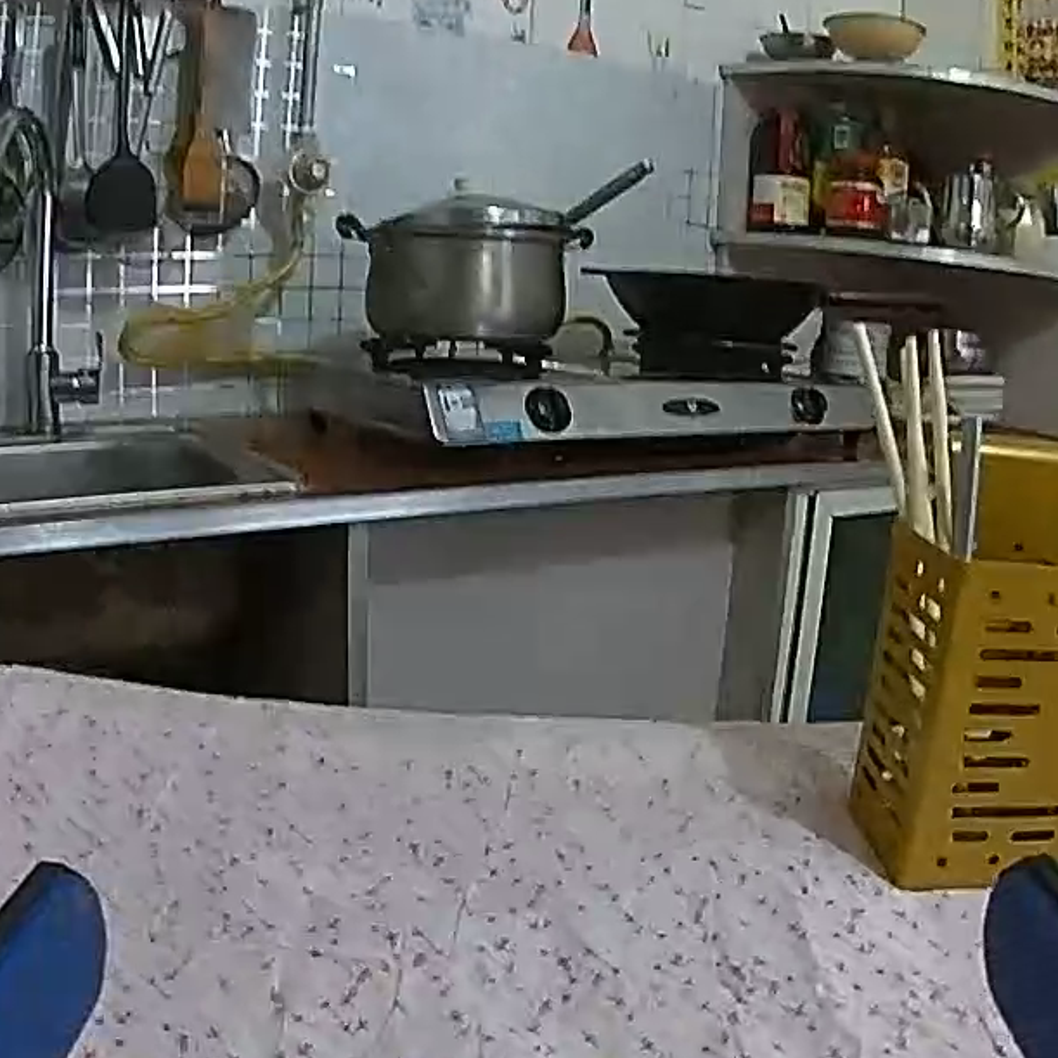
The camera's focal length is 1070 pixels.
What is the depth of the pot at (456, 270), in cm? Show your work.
True size ≈ 17.9 cm
Edges: (494, 195), (511, 347)
Apparent size = √((511 − 494)² + (347 − 195)²) = 153 px
Distance from the camera = focal length × true size / apparent size = 1070 × 17.9 / 153 = 125.2 cm
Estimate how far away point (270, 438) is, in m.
1.257
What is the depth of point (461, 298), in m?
1.199
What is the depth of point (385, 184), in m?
1.492
